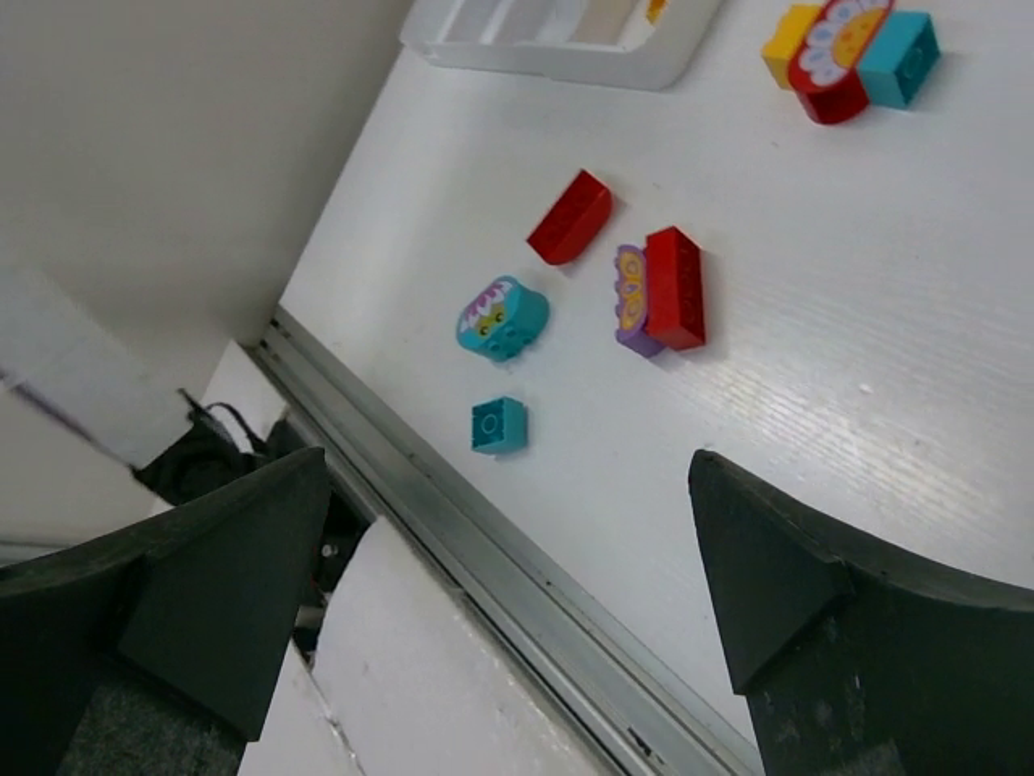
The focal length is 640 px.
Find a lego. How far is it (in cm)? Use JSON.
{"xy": [579, 214], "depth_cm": 42.5}
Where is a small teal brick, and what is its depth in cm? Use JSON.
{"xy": [902, 52], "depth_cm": 29.8}
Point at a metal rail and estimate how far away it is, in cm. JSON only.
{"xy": [634, 710], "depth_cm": 33.9}
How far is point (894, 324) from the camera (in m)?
0.297
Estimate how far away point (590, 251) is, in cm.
43.6
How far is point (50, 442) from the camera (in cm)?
69.4
